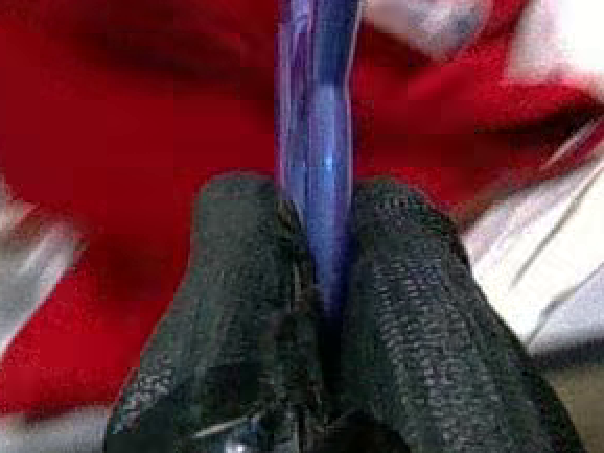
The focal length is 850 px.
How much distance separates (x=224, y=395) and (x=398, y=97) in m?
0.290

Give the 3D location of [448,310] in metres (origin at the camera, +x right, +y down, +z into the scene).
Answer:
(0.012, 0.006, 0.070)

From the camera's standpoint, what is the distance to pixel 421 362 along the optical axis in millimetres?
65

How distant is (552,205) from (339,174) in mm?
264

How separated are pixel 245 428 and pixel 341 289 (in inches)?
0.94

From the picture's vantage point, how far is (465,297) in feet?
0.237

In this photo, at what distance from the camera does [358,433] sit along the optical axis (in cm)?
6.4

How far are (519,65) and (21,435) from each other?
0.261 metres

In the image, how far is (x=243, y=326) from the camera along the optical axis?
66mm

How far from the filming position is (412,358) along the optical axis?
0.066 meters

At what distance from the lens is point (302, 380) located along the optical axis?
0.211 feet

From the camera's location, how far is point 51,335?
0.325 meters

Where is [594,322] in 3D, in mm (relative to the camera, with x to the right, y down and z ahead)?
(92, 29, 281)

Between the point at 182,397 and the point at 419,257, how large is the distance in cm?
2.6

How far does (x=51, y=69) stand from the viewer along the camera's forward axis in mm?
252

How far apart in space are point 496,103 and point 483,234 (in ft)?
0.170

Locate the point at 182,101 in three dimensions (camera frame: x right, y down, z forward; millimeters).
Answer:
(-38, -40, 268)

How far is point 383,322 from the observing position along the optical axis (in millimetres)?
70
